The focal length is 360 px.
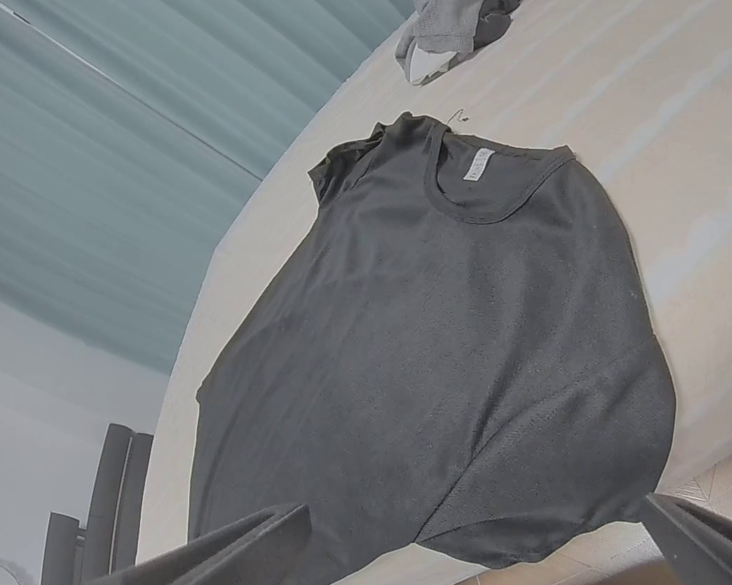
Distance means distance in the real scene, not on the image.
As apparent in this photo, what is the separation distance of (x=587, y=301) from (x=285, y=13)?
1793 millimetres

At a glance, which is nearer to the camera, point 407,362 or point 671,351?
point 671,351

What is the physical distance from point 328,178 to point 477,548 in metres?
0.487

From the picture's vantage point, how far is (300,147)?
3.924 ft

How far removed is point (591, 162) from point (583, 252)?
0.240 feet

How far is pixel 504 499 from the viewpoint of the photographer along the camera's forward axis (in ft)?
0.523

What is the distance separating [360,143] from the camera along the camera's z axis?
1.680ft

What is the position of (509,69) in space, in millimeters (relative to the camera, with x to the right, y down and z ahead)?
(140, -243, 339)

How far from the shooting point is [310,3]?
4.509 feet

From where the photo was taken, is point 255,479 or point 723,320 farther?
point 255,479

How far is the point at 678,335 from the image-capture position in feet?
0.399

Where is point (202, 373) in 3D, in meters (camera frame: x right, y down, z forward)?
(-0.352, 0.162, 0.762)

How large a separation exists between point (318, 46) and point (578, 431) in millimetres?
1798

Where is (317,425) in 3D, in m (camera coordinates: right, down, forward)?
(-0.042, 0.105, 0.289)

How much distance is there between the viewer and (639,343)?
127 millimetres

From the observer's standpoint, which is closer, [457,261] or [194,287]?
[457,261]

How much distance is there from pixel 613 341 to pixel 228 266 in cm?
112.2

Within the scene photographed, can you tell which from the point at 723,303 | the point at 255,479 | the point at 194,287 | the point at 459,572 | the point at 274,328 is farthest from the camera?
the point at 194,287

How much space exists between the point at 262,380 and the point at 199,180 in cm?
173.1

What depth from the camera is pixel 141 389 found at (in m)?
2.548

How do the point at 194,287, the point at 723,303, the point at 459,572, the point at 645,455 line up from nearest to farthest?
the point at 723,303 < the point at 645,455 < the point at 459,572 < the point at 194,287

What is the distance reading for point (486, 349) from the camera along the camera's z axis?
0.620 ft

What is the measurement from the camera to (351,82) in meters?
1.170
